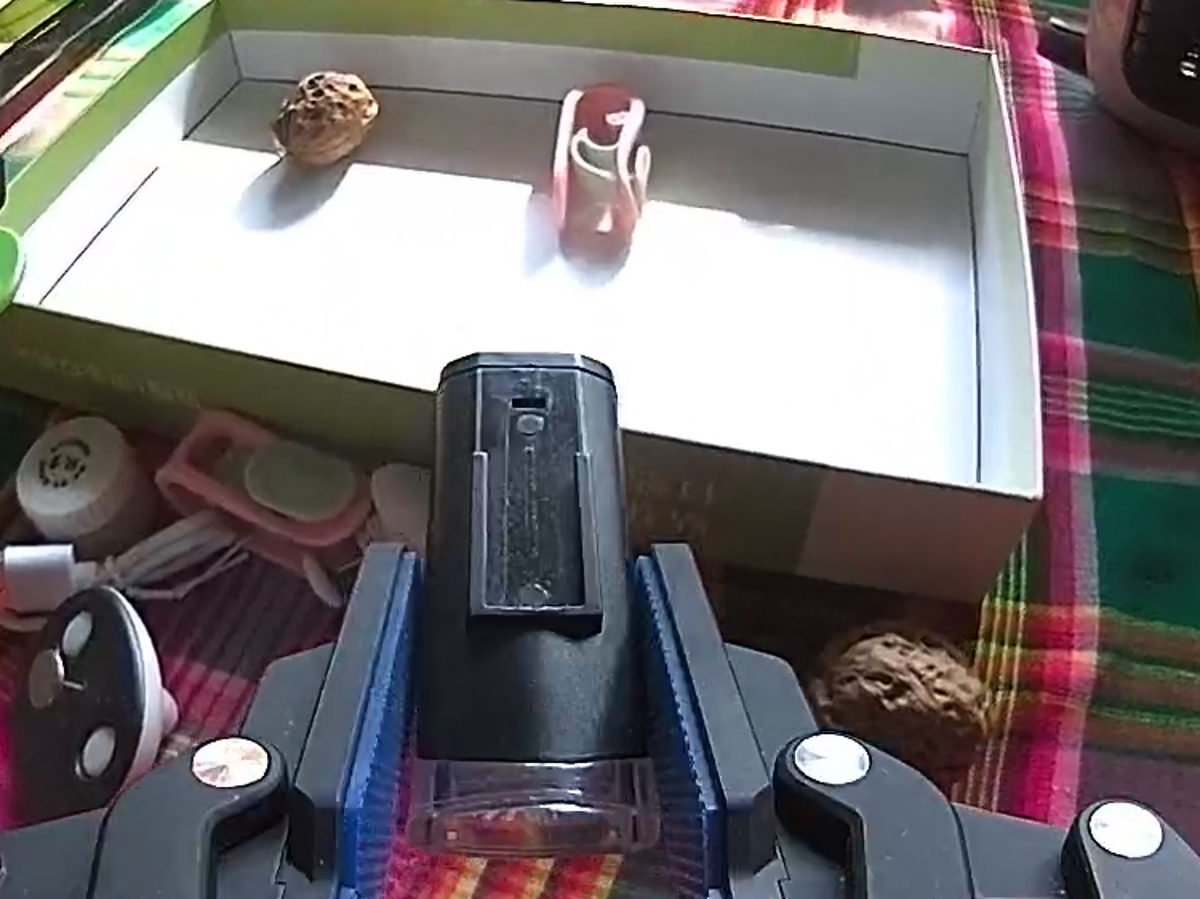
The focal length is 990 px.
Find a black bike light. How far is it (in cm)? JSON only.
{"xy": [527, 642], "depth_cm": 10.2}
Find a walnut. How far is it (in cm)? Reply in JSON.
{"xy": [332, 107], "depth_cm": 26.3}
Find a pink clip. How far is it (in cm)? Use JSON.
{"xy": [599, 173], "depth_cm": 24.3}
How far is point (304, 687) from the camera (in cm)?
9.0
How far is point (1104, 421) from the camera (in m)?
0.192
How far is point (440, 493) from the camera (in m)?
0.115
